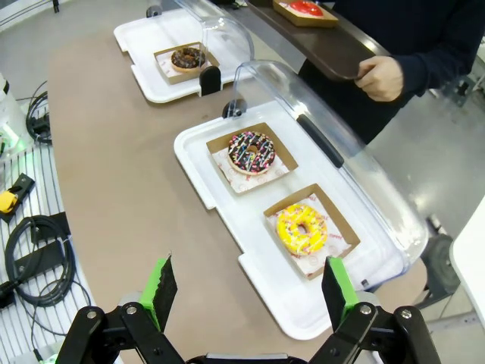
### To carry the yellow donut at (297, 215) over to the chocolate sprinkle donut at (189, 57), should the arm head toward the right side of the frame?
no

### To push the cardboard tray at (349, 235) off the farther of the photo's left and right edges, which side of it do I poke, right or left?
right

### If the chocolate sprinkle donut at (189, 57) should be pushed toward the yellow donut at (297, 215), do the fingers go on its right or left side in the camera image?
left

